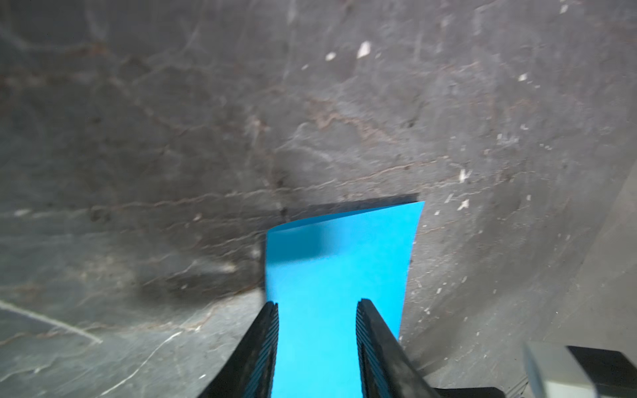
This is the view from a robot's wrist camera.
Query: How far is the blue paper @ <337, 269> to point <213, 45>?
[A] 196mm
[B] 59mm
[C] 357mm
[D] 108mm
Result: D
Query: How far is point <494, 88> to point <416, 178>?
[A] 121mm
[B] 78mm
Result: B
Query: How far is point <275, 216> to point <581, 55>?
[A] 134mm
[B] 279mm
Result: B
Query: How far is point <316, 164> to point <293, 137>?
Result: 16mm
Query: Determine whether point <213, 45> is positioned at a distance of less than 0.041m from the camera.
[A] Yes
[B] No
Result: B
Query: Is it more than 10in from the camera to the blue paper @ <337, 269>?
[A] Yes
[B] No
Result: B
